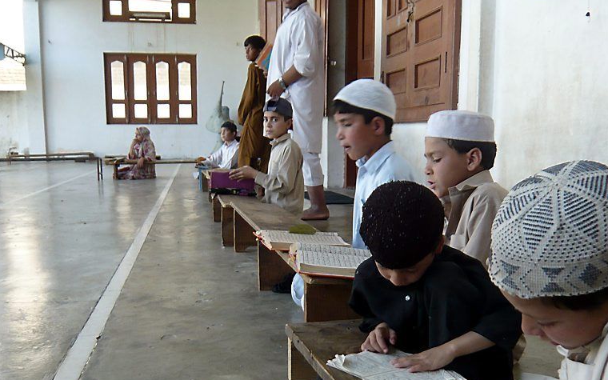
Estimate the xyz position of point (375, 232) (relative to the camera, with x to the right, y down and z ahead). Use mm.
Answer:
(171, 101, 1433)

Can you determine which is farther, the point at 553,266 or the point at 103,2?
the point at 103,2

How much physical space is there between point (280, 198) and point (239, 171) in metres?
0.37

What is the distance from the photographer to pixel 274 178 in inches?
157

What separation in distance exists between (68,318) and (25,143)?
14.5 metres

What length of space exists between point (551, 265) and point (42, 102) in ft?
53.7

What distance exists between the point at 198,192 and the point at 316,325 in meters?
6.37

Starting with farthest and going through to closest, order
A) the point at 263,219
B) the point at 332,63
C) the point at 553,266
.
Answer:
the point at 332,63 > the point at 263,219 > the point at 553,266

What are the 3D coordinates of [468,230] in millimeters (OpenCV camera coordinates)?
(539, 134, 1963)

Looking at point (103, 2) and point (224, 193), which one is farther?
point (103, 2)

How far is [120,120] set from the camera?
15.8 metres

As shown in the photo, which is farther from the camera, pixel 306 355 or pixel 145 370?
pixel 145 370

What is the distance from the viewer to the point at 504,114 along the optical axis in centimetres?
332

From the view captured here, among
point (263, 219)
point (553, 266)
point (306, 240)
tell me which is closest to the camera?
point (553, 266)

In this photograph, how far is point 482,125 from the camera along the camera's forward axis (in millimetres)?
2090

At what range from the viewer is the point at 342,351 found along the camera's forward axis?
1.56 meters

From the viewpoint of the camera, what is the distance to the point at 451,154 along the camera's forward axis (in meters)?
2.10

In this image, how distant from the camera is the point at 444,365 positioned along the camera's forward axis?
1.40 metres

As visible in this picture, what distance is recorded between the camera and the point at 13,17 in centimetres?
1628

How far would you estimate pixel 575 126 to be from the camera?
2652mm

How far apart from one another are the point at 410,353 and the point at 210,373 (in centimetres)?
82

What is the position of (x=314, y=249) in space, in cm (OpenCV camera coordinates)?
(4, 22, 227)

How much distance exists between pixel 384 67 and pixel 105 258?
3.07 meters
